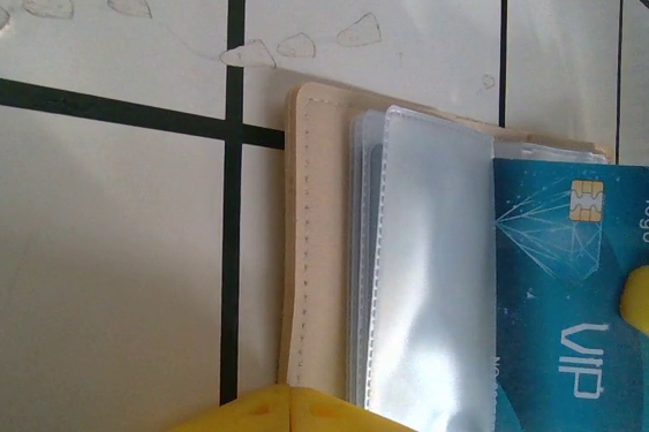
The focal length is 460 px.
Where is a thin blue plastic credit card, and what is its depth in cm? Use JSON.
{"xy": [557, 311], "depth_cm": 12.2}
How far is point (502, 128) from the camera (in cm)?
14.5
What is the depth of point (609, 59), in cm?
19.7
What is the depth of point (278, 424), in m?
0.074
